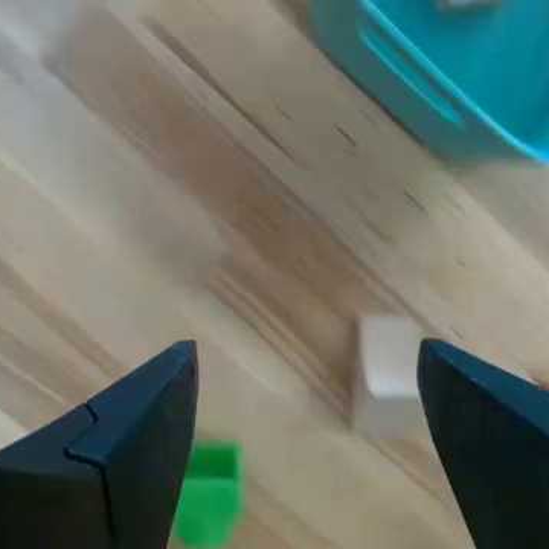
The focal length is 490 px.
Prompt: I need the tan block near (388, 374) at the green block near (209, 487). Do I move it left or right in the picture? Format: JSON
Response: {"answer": "left"}

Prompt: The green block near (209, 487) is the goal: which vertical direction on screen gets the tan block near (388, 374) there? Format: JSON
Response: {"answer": "down"}

